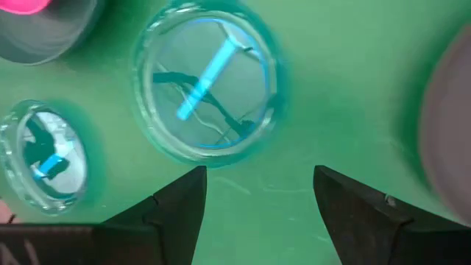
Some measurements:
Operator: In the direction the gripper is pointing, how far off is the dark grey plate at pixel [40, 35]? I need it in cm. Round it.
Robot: 20 cm
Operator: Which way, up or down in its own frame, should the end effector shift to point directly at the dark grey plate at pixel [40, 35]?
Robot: Up
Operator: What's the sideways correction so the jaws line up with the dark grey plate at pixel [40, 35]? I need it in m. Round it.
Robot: Left by 0.24 m
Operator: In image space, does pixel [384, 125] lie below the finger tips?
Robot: No
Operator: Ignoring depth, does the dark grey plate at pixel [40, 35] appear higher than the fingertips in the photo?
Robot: Yes
